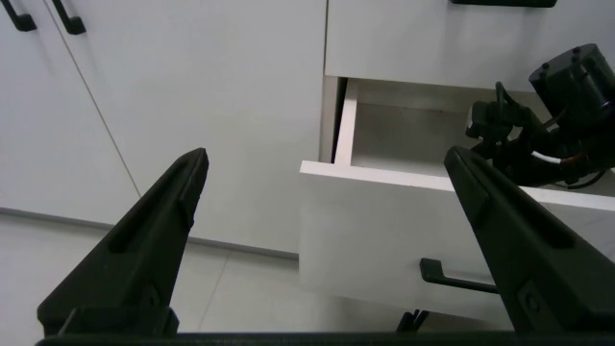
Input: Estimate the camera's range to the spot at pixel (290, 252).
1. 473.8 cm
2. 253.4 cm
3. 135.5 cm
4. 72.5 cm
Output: 4. 72.5 cm
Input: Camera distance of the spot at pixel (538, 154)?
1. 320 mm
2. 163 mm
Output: 1. 320 mm
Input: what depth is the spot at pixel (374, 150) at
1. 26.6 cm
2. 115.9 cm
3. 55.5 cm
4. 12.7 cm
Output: 3. 55.5 cm
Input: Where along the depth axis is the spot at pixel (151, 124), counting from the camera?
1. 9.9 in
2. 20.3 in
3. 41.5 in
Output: 2. 20.3 in
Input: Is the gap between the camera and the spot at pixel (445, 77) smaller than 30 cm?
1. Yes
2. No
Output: 2. No
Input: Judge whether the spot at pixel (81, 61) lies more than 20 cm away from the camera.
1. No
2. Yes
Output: 2. Yes
